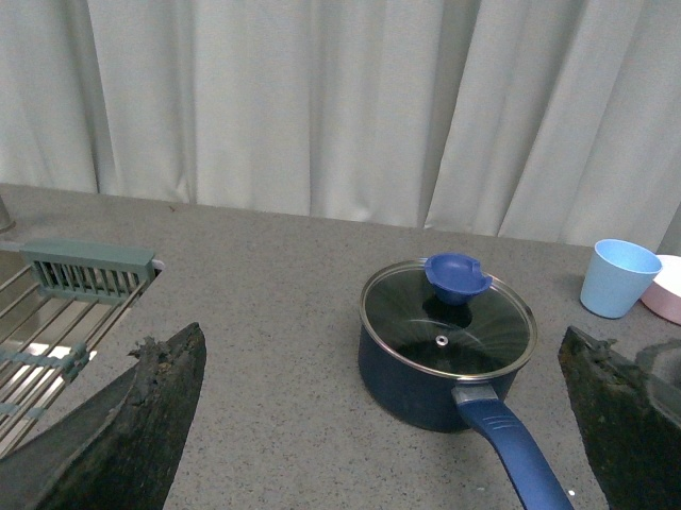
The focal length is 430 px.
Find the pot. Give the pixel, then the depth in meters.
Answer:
(425, 383), 0.351 meters

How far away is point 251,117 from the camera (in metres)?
0.65

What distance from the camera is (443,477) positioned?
0.36 meters

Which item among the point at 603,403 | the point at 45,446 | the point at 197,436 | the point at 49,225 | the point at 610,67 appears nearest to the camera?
the point at 45,446

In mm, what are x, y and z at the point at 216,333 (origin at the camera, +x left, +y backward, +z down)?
(142, -488, 82)

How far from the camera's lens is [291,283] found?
1.889 feet

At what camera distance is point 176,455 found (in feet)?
0.28

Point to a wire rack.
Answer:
(53, 319)

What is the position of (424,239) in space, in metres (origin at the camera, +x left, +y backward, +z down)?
(-0.138, -0.696, -0.036)

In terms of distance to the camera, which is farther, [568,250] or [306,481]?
[568,250]

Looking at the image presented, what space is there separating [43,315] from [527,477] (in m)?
0.64

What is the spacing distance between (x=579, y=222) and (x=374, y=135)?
370 millimetres

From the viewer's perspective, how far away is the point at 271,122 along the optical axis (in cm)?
64.9

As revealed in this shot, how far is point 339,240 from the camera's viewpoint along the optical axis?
678mm

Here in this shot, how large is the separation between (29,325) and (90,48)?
16.67 inches

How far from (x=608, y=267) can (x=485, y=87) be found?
0.928 feet

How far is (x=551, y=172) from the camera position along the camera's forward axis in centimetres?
63.3

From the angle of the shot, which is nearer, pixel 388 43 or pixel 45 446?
pixel 45 446

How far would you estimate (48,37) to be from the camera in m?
0.62
